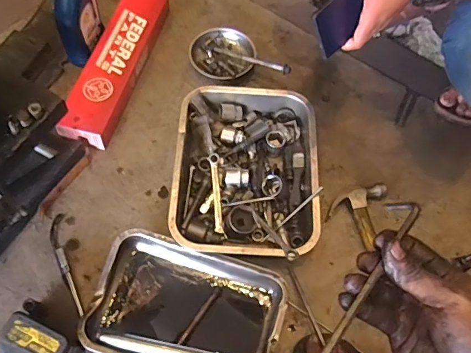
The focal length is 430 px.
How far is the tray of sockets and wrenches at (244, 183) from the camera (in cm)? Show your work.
Edges: (244, 87), (244, 255)
Actual size ≈ 32.5 cm
Apparent size = 255 - 87 = 168 px
Depth = focal length × actual size / apparent size = 430 × 32.5 / 168 = 83.2 cm
